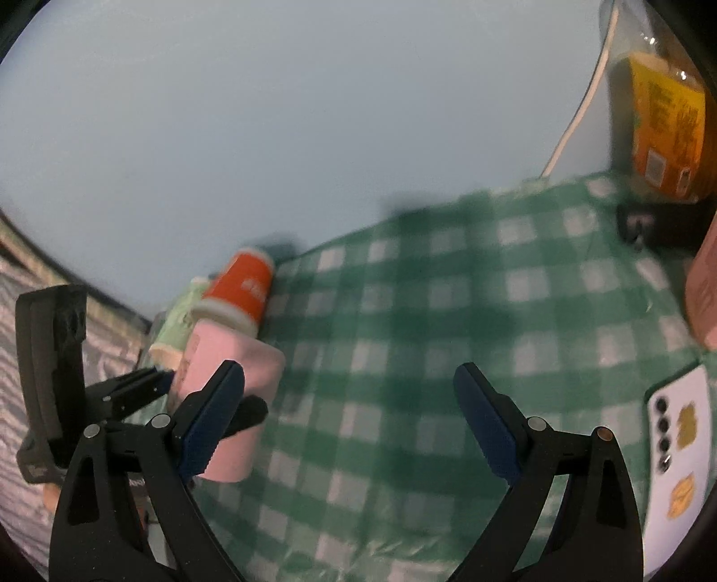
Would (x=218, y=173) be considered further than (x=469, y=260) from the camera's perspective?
Yes

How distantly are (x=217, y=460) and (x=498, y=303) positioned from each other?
22.8cm

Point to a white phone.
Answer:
(679, 452)

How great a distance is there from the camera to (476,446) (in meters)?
0.15

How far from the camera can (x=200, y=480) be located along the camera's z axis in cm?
24.3

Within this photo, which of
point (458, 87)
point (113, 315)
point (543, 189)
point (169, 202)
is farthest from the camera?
point (113, 315)

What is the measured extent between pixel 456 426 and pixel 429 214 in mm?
209

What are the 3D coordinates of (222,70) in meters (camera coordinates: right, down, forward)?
(-0.108, -0.189, 0.162)

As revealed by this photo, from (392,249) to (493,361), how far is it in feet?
0.51

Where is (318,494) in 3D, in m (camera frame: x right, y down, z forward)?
(-0.024, 0.168, 0.183)

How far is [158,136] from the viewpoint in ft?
0.69

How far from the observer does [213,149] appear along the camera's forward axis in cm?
23.4

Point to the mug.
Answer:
(239, 358)

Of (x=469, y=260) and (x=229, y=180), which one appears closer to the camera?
(x=469, y=260)

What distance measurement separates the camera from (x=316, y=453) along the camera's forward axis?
0.21m

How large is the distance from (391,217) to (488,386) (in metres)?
0.24

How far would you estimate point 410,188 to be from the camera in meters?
0.27

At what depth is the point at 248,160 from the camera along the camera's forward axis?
0.25m

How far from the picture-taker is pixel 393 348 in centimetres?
22.6
